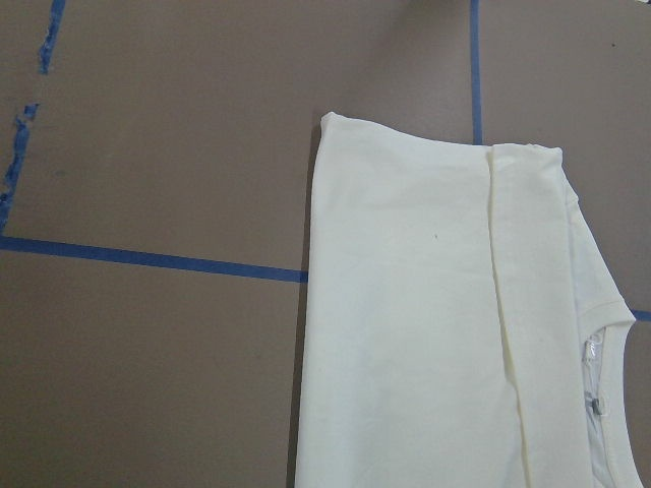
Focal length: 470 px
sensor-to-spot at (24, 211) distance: 35.2 centimeters
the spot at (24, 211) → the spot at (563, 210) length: 46.7 centimeters
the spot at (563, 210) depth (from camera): 45.8 centimeters
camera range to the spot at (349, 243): 40.5 centimeters
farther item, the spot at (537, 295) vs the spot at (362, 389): the spot at (537, 295)
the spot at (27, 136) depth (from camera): 36.6 centimeters
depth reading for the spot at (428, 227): 42.8 centimeters
